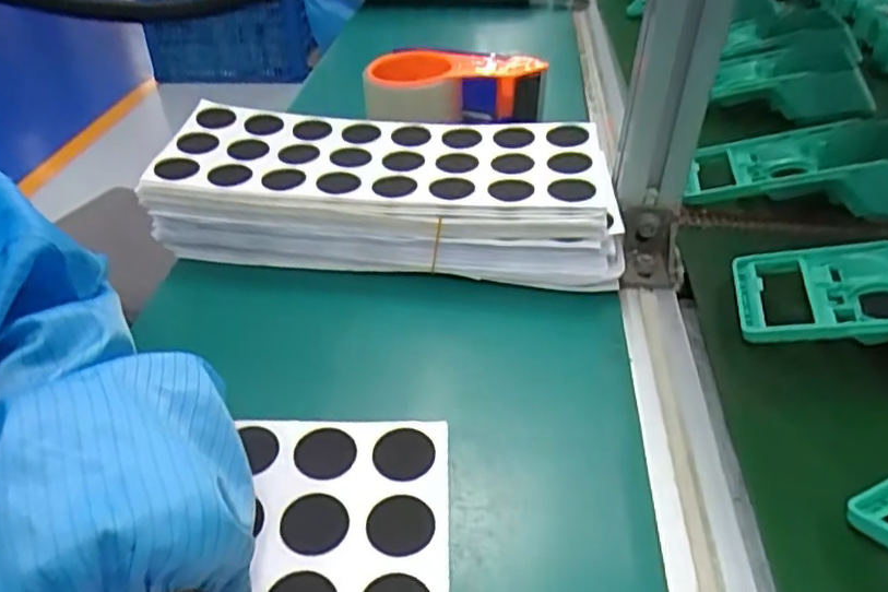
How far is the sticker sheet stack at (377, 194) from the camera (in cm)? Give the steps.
Edge pixels: (134, 188), (623, 219)
True size ≈ 34.7 cm
Size in the image = √((623 − 134)² + (219 − 188)²) = 490 px
Focal length ≈ 680 px
Distance from the camera = focal length × true size ÷ size in the image = 680 × 34.7 ÷ 490 = 48.2 cm
